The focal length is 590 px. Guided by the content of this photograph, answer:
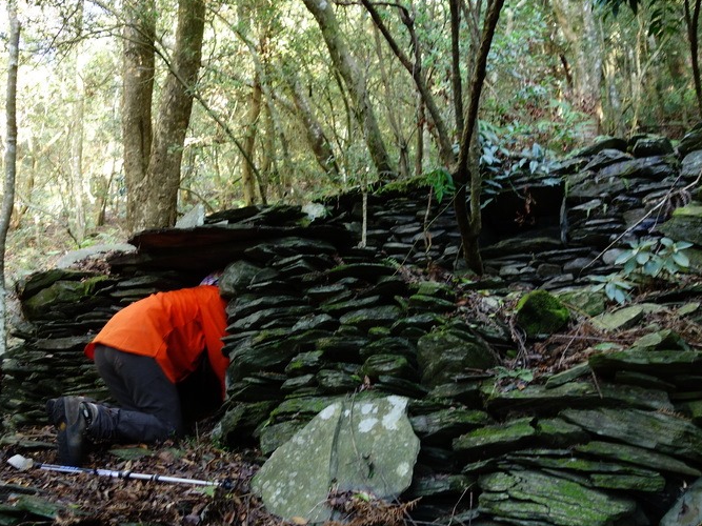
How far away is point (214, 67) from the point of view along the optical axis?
8323 mm

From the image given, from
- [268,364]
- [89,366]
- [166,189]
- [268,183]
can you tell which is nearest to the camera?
[268,364]

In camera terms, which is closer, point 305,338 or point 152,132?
point 305,338

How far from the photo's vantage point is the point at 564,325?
4.47 metres

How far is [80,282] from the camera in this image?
20.2 feet

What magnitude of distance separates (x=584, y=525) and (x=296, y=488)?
66.7 inches

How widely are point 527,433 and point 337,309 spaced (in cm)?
195

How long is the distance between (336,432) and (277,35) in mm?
6402

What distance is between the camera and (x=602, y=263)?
5316 mm

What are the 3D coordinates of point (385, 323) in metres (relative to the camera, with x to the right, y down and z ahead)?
(0.27, 0.48, 4.70)

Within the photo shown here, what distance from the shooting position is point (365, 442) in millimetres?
3841

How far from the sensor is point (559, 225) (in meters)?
5.81

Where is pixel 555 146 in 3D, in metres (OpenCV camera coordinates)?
(2.53, -1.44, 7.41)

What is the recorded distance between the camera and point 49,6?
7.64 m

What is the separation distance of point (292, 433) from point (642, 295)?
283 centimetres

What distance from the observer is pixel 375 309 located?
4.83 meters

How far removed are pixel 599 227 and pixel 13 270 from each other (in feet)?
40.7

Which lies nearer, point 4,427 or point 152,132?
point 4,427

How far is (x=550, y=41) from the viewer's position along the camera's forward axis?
1051 cm

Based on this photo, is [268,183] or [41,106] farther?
[41,106]

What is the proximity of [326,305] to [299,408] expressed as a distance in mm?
970

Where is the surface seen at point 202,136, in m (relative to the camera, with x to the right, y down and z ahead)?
(-2.68, -2.29, 10.55)

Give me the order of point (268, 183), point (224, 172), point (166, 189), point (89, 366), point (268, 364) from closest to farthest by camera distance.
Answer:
1. point (268, 364)
2. point (89, 366)
3. point (166, 189)
4. point (268, 183)
5. point (224, 172)
